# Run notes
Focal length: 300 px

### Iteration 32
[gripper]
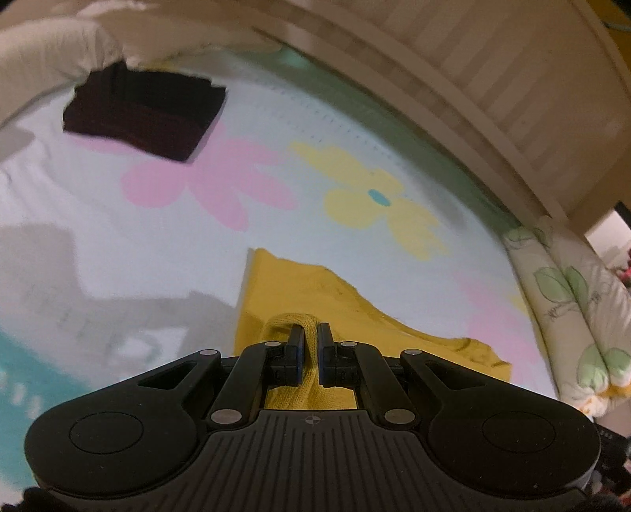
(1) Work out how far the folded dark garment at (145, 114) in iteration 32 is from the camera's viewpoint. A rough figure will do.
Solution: That's 0.30 meters.
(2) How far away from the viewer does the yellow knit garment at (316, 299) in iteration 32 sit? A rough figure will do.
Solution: Roughly 0.28 meters.

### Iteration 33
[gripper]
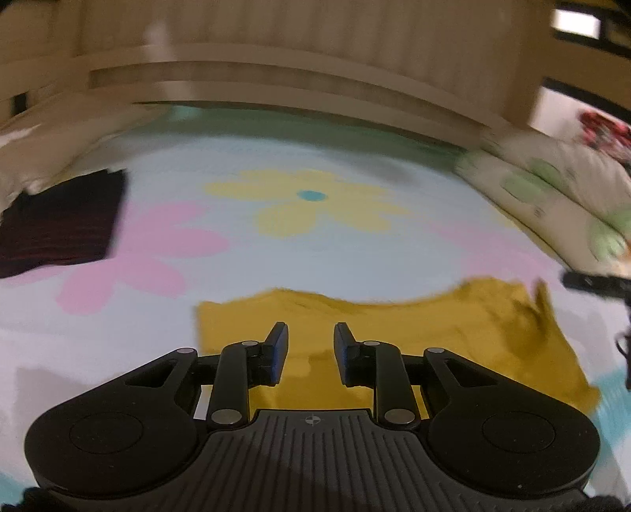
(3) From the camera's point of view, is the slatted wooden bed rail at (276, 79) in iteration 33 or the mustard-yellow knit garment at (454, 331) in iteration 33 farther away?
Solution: I think the slatted wooden bed rail.
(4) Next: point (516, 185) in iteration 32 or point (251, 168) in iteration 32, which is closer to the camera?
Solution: It's point (251, 168) in iteration 32.

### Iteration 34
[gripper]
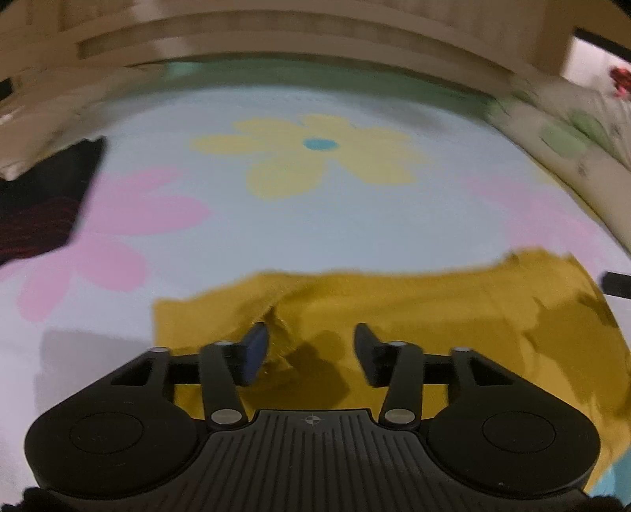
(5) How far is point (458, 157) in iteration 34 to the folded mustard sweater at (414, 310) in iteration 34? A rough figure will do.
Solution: roughly 0.35 meters
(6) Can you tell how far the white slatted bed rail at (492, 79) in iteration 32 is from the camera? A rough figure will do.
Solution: That's 0.77 meters.
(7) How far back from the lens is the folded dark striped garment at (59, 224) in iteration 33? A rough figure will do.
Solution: About 0.28 meters from the camera.
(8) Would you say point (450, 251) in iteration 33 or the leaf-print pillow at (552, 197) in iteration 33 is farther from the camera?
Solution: Looks like the leaf-print pillow at (552, 197) in iteration 33.
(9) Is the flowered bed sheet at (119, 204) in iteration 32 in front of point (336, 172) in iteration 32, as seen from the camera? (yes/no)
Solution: Yes
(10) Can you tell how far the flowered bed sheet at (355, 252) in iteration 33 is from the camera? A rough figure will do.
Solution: 0.38 meters, roughly.
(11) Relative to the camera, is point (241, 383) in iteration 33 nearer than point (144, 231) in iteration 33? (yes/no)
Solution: Yes
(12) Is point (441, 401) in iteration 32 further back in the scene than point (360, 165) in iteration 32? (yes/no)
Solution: No
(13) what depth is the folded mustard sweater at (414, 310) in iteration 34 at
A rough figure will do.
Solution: 0.20 meters from the camera.
